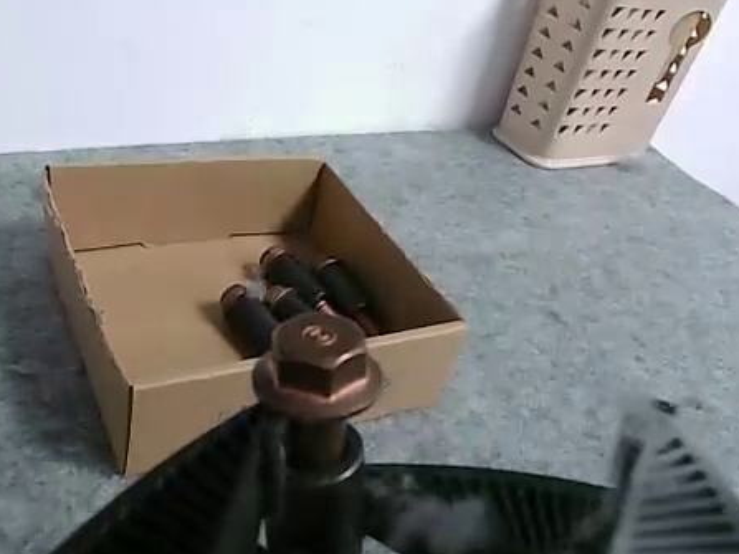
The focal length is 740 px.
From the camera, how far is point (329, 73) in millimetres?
538

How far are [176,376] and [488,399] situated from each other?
6.73 inches

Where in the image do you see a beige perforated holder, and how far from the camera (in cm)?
(615, 53), 57.4 cm

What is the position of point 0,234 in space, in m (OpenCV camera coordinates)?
(-0.190, -0.022, 0.376)

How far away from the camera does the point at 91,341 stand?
0.953 feet

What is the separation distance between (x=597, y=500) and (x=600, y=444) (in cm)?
24.0

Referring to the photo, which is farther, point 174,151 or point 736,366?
point 174,151

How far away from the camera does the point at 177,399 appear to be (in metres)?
0.26

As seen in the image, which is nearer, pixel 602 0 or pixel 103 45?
pixel 103 45

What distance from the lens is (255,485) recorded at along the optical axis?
0.11 m

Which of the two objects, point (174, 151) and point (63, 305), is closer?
point (63, 305)

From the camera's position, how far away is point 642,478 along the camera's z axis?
0.11 m

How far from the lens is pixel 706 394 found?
1.383 feet

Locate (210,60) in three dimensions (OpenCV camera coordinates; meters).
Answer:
(-0.102, -0.139, 0.479)

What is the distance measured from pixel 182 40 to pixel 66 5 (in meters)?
0.07

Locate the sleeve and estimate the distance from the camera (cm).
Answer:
(318,525), 12.4 cm

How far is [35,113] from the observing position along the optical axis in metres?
0.43

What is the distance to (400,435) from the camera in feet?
1.10

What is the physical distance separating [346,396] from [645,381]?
342mm
